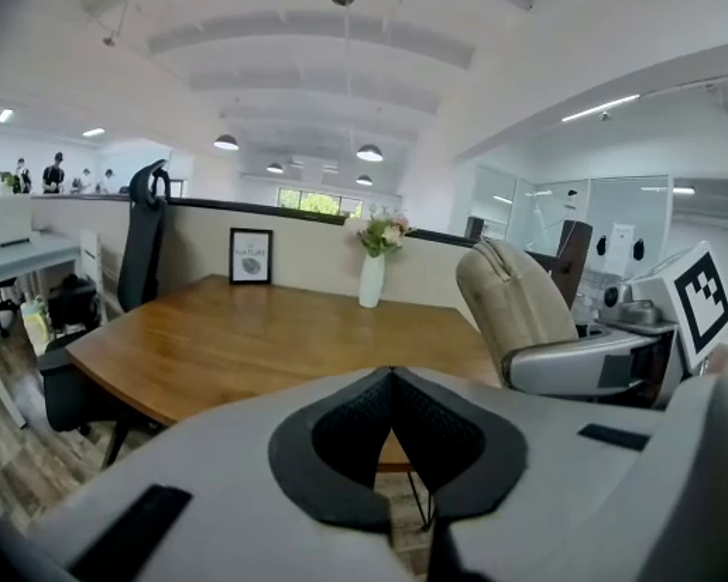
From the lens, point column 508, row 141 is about 165 centimeters away.
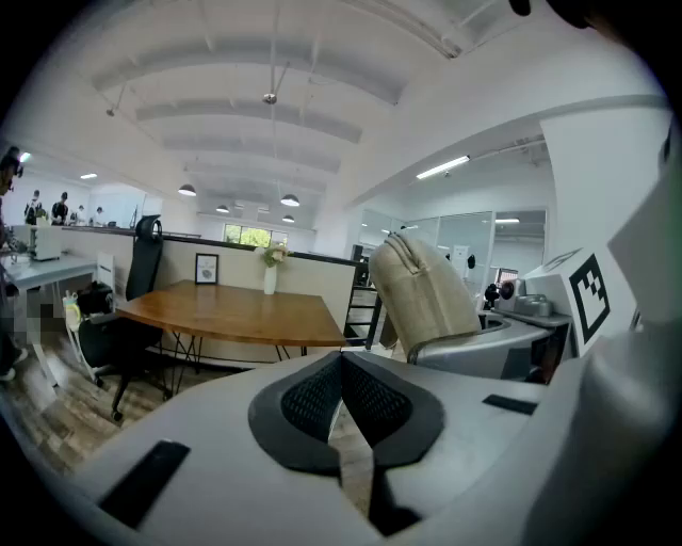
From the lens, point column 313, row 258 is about 115 centimeters away.
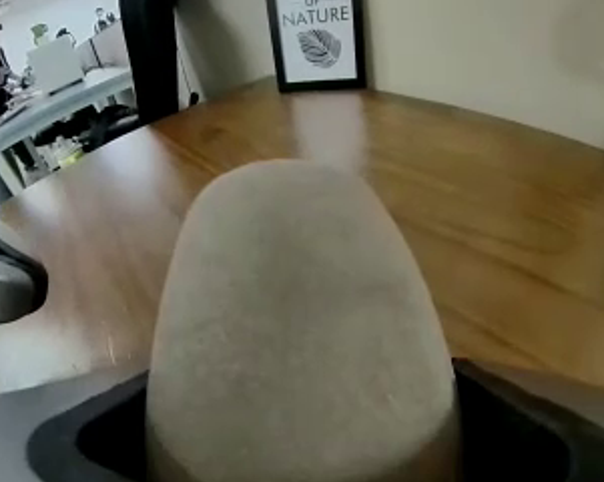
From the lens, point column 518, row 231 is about 18 centimeters away.
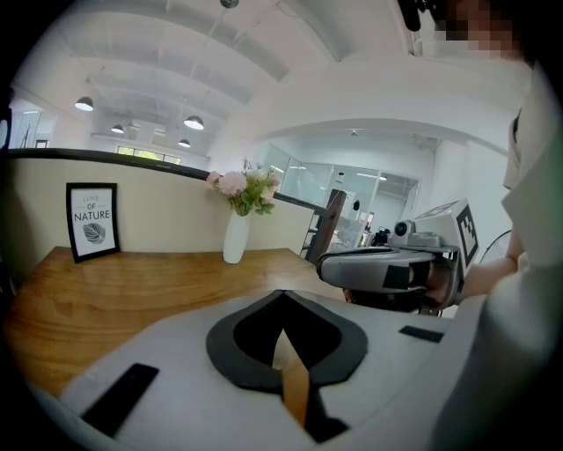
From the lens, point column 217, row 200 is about 45 centimeters away.
